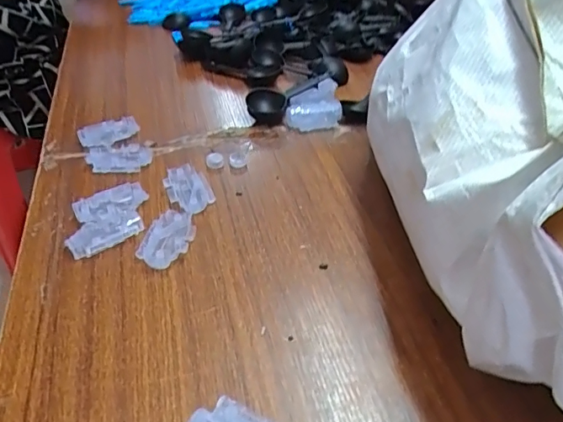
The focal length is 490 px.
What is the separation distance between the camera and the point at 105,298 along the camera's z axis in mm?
411

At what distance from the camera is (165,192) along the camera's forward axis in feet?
1.668

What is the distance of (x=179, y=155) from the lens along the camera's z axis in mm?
572

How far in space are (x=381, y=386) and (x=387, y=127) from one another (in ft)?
0.734

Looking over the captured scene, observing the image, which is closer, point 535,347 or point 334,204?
point 535,347

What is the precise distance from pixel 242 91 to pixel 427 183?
0.436 m

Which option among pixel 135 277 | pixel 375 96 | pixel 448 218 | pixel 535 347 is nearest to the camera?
pixel 535 347

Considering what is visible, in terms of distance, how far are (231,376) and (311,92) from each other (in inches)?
16.01

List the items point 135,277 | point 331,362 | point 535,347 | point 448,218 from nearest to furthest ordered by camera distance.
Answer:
point 535,347, point 448,218, point 331,362, point 135,277

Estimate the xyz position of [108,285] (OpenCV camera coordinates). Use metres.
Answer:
(-0.150, 0.064, 0.423)

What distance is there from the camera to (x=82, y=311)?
1.310ft

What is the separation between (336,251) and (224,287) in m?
0.110

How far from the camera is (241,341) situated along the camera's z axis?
38.4cm

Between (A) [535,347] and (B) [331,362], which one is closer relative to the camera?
(A) [535,347]

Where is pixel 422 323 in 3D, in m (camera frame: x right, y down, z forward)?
(0.117, 0.093, 0.405)

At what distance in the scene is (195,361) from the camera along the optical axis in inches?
14.56

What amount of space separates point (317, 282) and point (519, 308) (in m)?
0.191

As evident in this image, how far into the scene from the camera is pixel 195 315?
402mm

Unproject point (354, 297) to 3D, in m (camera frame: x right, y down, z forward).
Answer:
(0.063, 0.075, 0.423)

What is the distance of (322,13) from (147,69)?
0.311 metres

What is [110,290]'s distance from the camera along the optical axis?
419mm

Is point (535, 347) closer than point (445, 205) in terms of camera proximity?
Yes

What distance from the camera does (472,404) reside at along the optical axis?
13.78 inches
